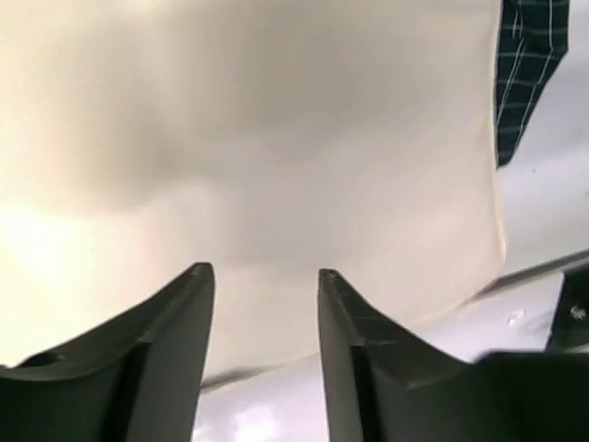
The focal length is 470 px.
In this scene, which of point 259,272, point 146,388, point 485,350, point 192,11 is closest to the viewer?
point 146,388

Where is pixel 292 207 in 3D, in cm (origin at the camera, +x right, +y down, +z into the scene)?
(-0.1, -0.8, 28.8)

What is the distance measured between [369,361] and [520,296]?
1.204ft

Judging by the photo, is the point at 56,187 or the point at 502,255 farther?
the point at 502,255

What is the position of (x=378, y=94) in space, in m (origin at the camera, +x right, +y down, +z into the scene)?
(0.045, -0.068, 0.253)

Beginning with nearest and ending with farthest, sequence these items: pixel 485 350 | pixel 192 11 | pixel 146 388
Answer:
pixel 146 388 → pixel 192 11 → pixel 485 350

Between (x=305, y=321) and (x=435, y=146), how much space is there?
0.152 metres

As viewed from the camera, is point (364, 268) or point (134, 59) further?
point (364, 268)

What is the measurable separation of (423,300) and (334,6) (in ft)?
0.756

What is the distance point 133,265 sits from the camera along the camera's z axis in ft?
0.940

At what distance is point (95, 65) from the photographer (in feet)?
0.674

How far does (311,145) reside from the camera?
26.1 cm

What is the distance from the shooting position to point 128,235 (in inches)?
10.84

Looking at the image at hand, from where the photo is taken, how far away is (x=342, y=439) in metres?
0.089

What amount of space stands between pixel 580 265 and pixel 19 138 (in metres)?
0.413

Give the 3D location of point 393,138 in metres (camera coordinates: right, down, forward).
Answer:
(0.057, -0.048, 0.275)

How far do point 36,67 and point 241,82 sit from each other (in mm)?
92

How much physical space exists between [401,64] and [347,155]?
0.187 feet

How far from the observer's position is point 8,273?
26.9 centimetres

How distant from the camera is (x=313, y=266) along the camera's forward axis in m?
0.320

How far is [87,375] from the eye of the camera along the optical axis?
2.36 inches

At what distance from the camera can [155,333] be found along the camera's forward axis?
0.088m

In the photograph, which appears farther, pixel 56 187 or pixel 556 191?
pixel 556 191
